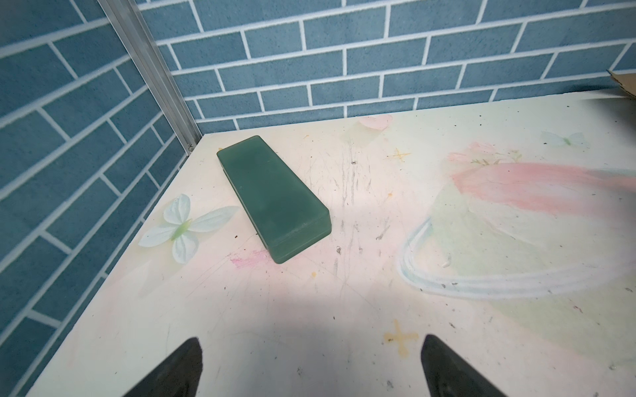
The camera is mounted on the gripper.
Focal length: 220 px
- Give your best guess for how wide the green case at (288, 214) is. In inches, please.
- Approx. 2.7 in.
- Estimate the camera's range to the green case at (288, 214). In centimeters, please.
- Approx. 22.3 cm.
